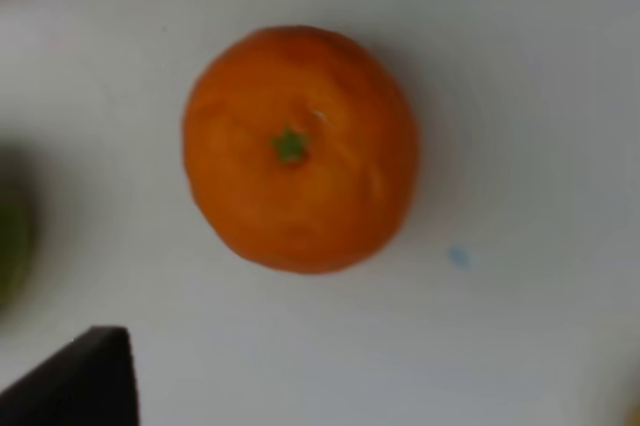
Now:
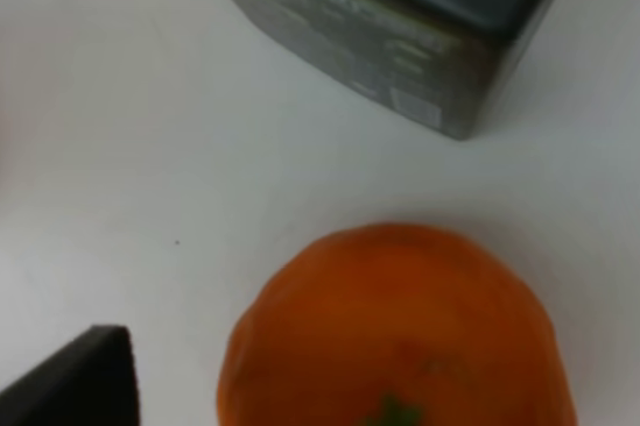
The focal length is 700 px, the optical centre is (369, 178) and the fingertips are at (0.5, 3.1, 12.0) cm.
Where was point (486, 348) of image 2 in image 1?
[352, 109]
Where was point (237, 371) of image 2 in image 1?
[193, 105]
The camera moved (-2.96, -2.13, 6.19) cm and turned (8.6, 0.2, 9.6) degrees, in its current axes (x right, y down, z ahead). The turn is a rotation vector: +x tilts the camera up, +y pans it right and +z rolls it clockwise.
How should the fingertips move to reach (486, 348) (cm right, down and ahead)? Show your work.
Match in image 1: (352, 109)
Lens distortion: small
Without the rotation = (352, 109) rotated by (-8.6, -0.2, -9.6) degrees = (347, 218)
Shift in x = 347 - 486 = -139 px
Pixels from centre = 347 - 369 = -22 px
Depth = (focal length * move right - pixels from centre * move ahead) / shift = (700 * (-2.96) - (-22) * 6.19) / (-139) = (-2072 - (-136.18)) / (-139) = -1935.82 / (-139) = 13.9 cm
Right of the camera = (x - centre x) * depth / focal length = (486 - 369) * 13.9 / 700 = 2.3 cm
Down from the camera = (y - centre y) * depth / focal length = (348 - 178) * 13.9 / 700 = 3.4 cm
Offset = (right, down, depth) - fingertips = (2.3, 3.4, 13.9) - (0.5, 3.1, 12.0) = (1.8, 0.3, 1.9) cm
Between the fingers? no
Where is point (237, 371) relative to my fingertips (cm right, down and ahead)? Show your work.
Match in image 1: (193, 105)
Lens distortion: small
Without the rotation = (193, 105) rotated by (-8.6, -0.2, -9.6) degrees = (190, 240)
Shift in y = 240 - 371 = -131 px
Pixels from centre = 240 - 178 = 62 px
Depth = (focal length * move down - pixels from centre * move ahead) / shift = (700 * (-2.13) - 62 * 6.19) / (-131) = (-1491 - 383.78) / (-131) = -1874.78 / (-131) = 14.3 cm
Right of the camera = (x - centre x) * depth / focal length = (237 - 369) * 14.3 / 700 = -2.7 cm
Down from the camera = (y - centre y) * depth / focal length = (371 - 178) * 14.3 / 700 = 3.9 cm
Offset = (right, down, depth) - fingertips = (-2.7, 3.9, 14.3) - (0.5, 3.1, 12.0) = (-3.2, 0.8, 2.3) cm
Between the fingers? no
